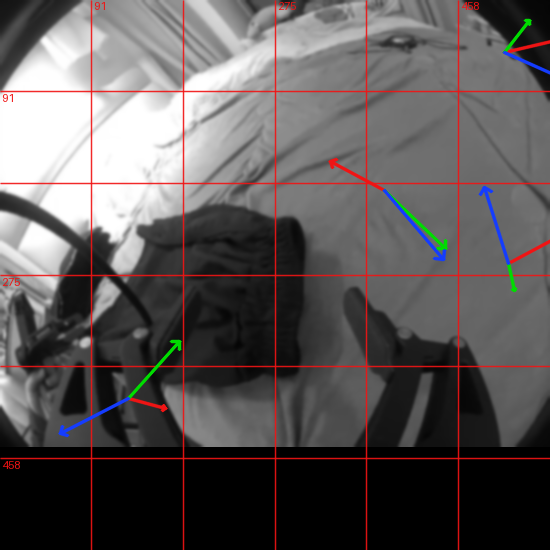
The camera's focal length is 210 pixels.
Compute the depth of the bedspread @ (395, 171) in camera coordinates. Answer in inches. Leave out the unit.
7.6
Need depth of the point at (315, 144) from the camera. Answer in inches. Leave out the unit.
10.6
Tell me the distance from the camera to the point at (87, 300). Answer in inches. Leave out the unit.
15.2
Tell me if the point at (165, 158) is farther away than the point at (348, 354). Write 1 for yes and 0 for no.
1
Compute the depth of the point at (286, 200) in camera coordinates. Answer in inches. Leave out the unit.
9.5
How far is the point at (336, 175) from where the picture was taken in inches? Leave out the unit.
8.8
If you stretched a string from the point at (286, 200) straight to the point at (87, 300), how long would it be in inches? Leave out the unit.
21.9
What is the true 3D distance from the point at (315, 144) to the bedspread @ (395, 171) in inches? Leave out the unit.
4.5
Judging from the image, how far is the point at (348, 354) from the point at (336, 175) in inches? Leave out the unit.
6.8
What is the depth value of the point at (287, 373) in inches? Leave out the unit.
5.1
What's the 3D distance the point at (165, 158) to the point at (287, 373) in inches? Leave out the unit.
27.5
